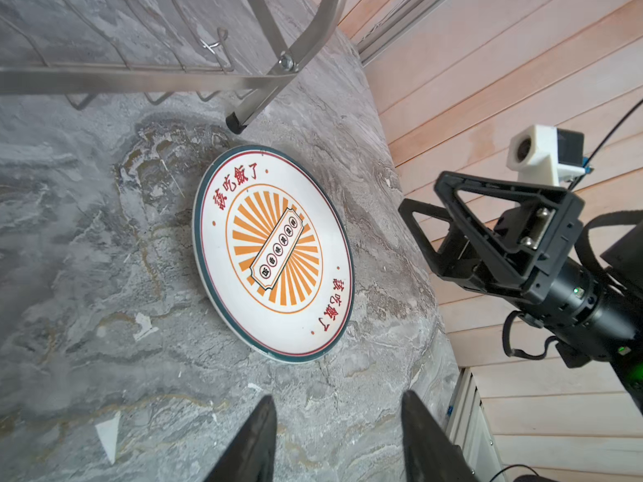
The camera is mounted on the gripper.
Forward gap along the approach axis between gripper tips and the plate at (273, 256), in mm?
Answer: 146
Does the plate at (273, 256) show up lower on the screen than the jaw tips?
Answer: nope
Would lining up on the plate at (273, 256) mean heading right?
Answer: nope
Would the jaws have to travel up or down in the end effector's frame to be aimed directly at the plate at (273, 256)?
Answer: down
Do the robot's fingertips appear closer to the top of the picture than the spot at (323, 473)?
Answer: yep
